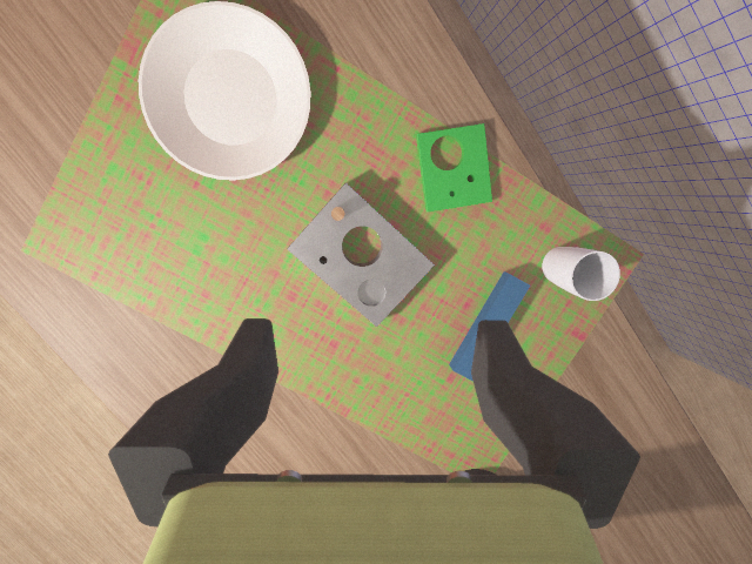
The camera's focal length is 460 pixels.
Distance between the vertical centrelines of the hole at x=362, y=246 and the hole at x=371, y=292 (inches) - 1.9 inches
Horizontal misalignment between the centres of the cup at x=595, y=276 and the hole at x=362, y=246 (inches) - 8.5 inches
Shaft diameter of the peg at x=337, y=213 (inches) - 0.5 inches
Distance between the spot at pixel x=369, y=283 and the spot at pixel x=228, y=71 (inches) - 9.6 inches
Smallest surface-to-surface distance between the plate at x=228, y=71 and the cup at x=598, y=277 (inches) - 10.9 inches
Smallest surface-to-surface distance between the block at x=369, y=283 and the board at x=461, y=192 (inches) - 1.4 inches
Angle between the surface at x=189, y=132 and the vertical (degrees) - 62 degrees
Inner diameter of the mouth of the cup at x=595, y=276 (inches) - 1.7 inches
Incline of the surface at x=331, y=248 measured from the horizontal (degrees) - 0 degrees
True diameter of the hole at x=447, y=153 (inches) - 1.3 inches
